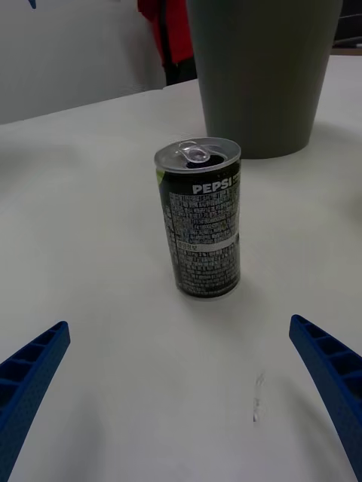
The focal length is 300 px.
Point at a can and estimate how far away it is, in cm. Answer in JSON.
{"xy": [200, 218], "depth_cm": 17.6}
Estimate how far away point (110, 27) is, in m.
1.214
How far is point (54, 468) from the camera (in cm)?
13.7
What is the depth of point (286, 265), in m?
0.240
